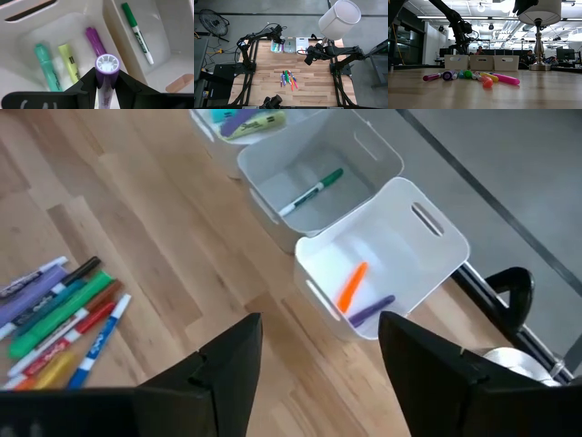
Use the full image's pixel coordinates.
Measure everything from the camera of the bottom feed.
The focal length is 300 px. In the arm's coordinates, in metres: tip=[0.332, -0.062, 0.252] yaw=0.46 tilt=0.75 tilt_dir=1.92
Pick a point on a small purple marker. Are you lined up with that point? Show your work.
Small purple marker: pixel (372, 309)
Going straight down, the gripper lands at: (283, 372)
Error right in the picture ≈ 0.118 m
Error up in the picture ≈ 0.080 m
Picture right, in the arm's axes = (cos(yaw), sin(yaw)) = (cos(0.46), sin(0.46)) = (0.896, 0.444)
Picture up, in the arm's axes = (-sin(yaw), cos(yaw)) = (-0.444, 0.896)
Move = error right × picture right + error up × picture up = 0.118 × (0.896, 0.444) + 0.080 × (-0.444, 0.896) = (0.070, 0.124) m
Goal = tip + move = (0.332, -0.062) + (0.070, 0.124) = (0.402, 0.062) m
Distance to move = √(0.070² + 0.124²) = 0.142 m
Lined up (within 0.02 m)? 0.142 ≥ 0.02, so no
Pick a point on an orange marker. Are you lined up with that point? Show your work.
Orange marker: pixel (352, 286)
Going straight down, the gripper lands at: (283, 372)
Error right in the picture ≈ 0.092 m
Error up in the picture ≈ 0.111 m
Picture right, in the arm's axes = (cos(yaw), sin(yaw)) = (cos(0.46), sin(0.46)) = (0.896, 0.444)
Picture up, in the arm's axes = (-sin(yaw), cos(yaw)) = (-0.444, 0.896)
Move = error right × picture right + error up × picture up = 0.092 × (0.896, 0.444) + 0.111 × (-0.444, 0.896) = (0.033, 0.140) m
Goal = tip + move = (0.332, -0.062) + (0.033, 0.140) = (0.365, 0.078) m
Distance to move = √(0.033² + 0.140²) = 0.144 m
Lined up (within 0.02 m)? 0.144 ≥ 0.02, so no
